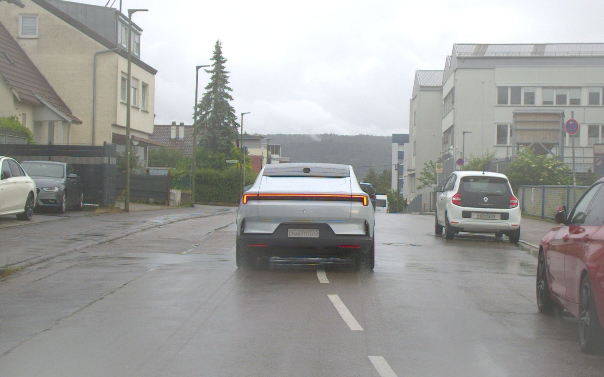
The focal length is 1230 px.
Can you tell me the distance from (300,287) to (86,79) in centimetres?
3989

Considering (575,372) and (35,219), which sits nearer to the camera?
(575,372)

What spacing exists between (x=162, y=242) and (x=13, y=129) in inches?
848

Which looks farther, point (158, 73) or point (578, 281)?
point (158, 73)

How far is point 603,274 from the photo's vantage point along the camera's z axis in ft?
32.0

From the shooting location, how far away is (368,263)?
54.9 feet

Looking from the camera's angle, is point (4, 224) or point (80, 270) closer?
point (80, 270)

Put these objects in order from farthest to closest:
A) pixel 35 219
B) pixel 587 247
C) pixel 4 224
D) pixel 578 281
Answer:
pixel 35 219 > pixel 4 224 > pixel 578 281 > pixel 587 247

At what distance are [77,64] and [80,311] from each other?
4303 centimetres

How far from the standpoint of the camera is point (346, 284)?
49.9 ft

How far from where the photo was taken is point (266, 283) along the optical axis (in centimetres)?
1606

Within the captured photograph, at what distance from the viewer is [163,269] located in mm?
17166

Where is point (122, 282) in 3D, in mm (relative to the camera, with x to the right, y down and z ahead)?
(-2242, 1165, 15378)

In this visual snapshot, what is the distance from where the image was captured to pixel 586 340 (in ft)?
35.6

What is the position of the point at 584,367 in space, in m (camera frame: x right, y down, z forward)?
(2.13, 1.35, 9.33)

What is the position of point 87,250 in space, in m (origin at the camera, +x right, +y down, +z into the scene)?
(-3.58, 1.03, 20.65)

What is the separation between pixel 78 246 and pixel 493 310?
9.95 metres

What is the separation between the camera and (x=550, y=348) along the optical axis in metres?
10.5

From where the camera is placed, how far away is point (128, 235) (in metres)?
25.0

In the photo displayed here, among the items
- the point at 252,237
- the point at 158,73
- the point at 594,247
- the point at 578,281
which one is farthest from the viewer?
the point at 158,73

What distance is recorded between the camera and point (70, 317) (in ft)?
39.5

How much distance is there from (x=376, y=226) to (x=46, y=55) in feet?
133

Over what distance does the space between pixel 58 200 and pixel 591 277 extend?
23.7 metres
